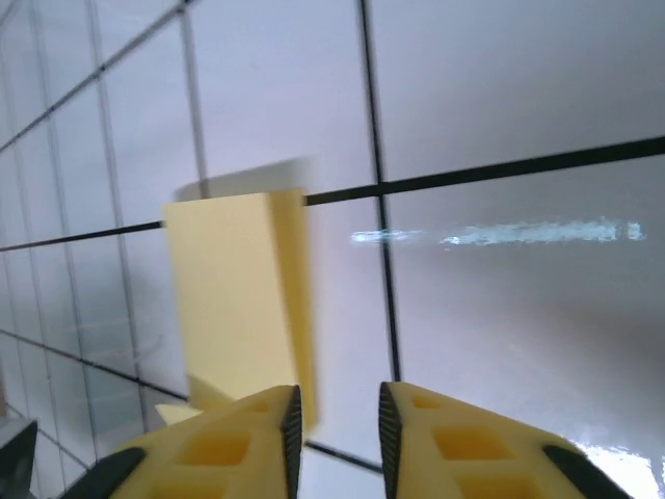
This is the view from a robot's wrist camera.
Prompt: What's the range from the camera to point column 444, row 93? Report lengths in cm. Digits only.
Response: 12

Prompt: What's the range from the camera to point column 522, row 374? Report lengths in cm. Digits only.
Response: 11

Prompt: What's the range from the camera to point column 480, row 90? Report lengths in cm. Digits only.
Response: 11

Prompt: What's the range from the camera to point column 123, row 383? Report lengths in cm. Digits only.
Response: 29

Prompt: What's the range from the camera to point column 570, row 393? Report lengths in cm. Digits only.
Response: 11

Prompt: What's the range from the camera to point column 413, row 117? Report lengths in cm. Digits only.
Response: 12

